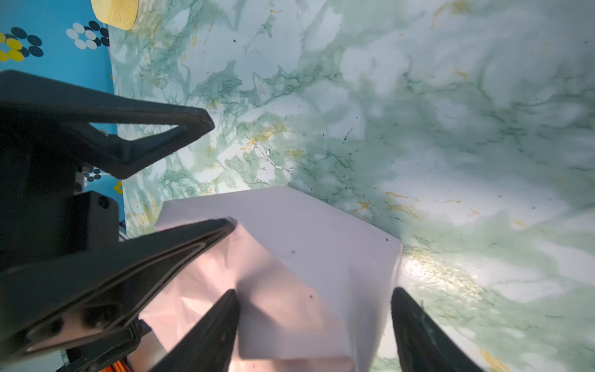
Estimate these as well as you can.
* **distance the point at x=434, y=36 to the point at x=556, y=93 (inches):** 3.2
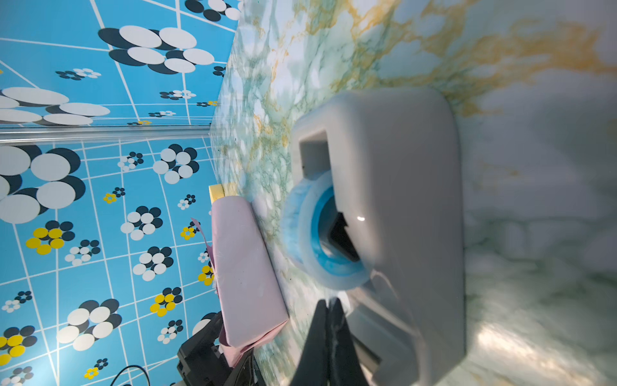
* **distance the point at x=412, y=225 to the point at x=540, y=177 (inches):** 1.6
